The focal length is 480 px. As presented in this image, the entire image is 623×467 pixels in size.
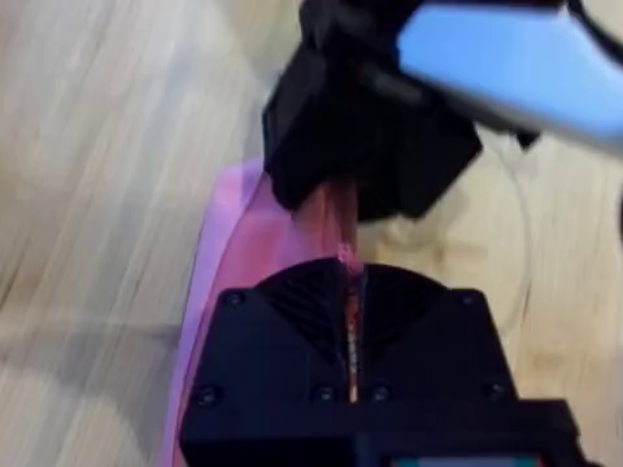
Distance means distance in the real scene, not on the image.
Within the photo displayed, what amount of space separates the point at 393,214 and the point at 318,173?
0.048 meters

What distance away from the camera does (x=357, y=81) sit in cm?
16.9

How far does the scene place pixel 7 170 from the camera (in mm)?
277

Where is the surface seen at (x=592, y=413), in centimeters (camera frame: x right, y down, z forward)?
(22.6, 14.5, 36.7)

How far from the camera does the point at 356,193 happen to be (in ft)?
0.768

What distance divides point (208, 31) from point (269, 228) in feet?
0.520

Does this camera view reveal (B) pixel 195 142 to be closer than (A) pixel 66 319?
No

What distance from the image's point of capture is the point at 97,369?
0.279 m

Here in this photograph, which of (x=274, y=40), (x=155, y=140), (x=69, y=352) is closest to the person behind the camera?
(x=69, y=352)

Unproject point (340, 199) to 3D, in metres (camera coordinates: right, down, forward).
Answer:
(0.014, -0.017, 0.228)

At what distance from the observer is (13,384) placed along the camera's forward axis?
268mm

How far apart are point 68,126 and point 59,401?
0.509 feet

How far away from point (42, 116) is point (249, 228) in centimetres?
14.6

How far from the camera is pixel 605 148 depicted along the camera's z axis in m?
0.093

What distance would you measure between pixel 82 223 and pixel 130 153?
0.162ft

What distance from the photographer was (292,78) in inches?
7.67

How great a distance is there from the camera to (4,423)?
0.266m

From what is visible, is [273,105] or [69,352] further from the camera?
[69,352]

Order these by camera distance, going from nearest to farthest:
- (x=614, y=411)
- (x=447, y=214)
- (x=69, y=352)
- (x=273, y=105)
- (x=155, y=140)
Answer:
(x=273, y=105), (x=69, y=352), (x=155, y=140), (x=447, y=214), (x=614, y=411)

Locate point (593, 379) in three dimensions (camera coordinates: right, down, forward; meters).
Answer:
(0.230, 0.119, 0.371)

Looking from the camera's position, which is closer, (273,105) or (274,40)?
(273,105)

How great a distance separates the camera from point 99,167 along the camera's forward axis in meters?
0.289

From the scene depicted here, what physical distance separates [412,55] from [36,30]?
24.3 centimetres
